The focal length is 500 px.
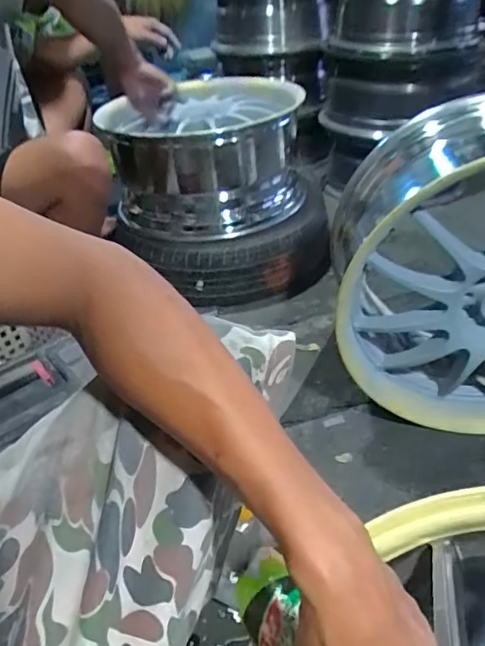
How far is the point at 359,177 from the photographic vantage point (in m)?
0.881

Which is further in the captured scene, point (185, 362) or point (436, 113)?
point (436, 113)

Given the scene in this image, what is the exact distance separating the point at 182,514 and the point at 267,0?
192.4cm

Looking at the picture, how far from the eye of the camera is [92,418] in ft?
1.169

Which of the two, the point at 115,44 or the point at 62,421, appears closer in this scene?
the point at 62,421

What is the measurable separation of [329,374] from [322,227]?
0.386m

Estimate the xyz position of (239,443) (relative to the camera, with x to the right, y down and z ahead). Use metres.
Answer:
(-0.002, 0.069, 0.286)

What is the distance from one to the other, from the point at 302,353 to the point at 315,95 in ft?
4.156

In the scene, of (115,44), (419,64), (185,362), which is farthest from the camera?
(419,64)

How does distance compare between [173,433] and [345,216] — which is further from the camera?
[345,216]

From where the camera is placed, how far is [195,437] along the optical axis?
0.298 meters

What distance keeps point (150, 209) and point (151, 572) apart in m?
0.998

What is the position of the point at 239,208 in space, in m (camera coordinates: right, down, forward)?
(-0.008, -0.275, 1.201)

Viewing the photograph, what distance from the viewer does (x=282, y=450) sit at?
29.1 centimetres

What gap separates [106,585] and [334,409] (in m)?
0.671

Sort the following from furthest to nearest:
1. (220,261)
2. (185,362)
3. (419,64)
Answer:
1. (419,64)
2. (220,261)
3. (185,362)

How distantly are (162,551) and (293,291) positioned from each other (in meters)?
0.973

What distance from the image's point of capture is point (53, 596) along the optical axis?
303mm

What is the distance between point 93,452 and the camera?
1.119 feet

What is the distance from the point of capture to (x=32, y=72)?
1.188 meters

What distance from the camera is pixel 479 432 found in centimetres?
86.1

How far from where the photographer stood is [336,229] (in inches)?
41.78

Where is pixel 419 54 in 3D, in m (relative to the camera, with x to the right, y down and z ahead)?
(0.503, -0.763, 1.415)
